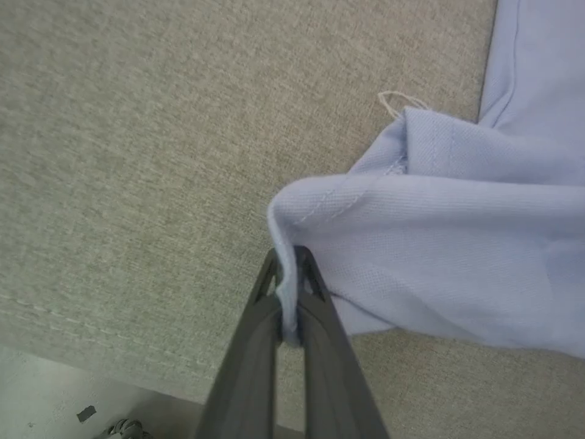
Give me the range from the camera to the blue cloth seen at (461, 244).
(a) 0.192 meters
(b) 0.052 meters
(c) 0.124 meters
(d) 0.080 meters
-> c
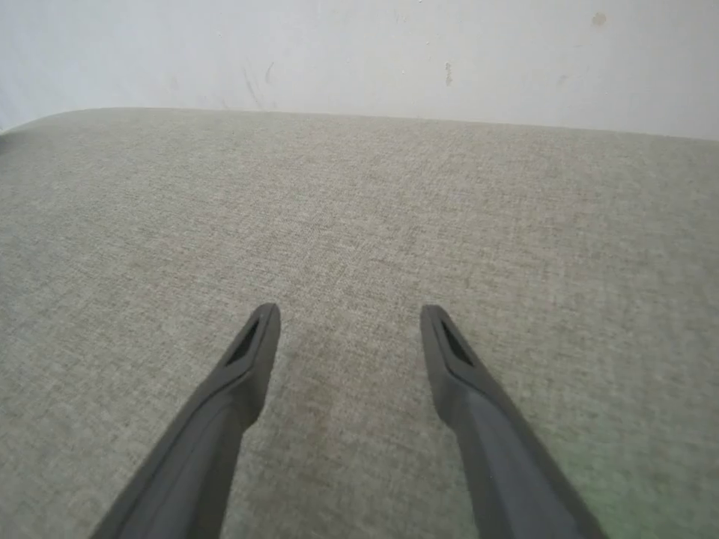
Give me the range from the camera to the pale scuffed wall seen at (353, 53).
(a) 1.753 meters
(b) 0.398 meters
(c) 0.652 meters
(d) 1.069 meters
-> b
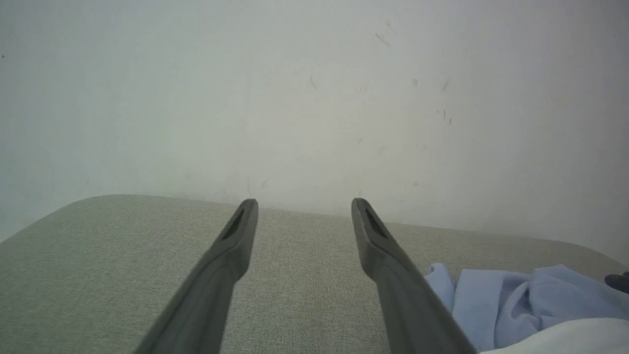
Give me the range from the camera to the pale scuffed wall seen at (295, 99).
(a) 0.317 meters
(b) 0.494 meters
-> b
